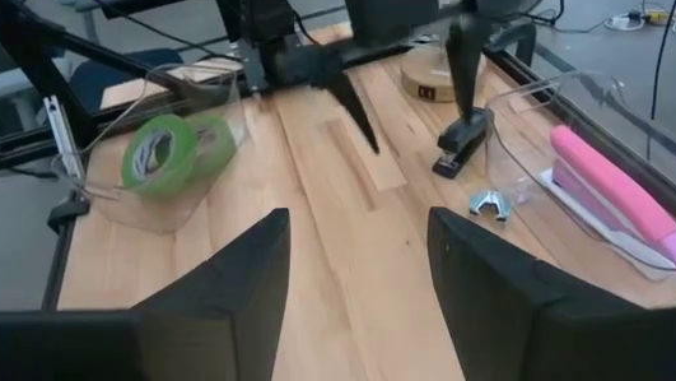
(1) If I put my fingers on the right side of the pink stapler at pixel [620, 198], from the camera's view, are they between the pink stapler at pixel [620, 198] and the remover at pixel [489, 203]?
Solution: No.
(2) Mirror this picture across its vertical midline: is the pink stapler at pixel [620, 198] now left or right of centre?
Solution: Left.
